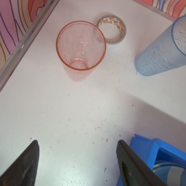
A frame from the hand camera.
Horizontal and vertical move so the jaws point at the bluish tumbler near (169, 51)? Reply in plain English.
Answer: Move 17.3 centimetres to the right and 4.0 centimetres up to align with the bluish tumbler near (169, 51).
Is the closest approach of the TCP's axis to the tape roll near (111, 30) within 5 centimetres? Write 1 for yes and 0 for no.
Answer: 0
Tell me how much farther the gripper must advance to line up with the bluish tumbler near (169, 51). Reply in plain English.
Answer: 15.0 centimetres or so.
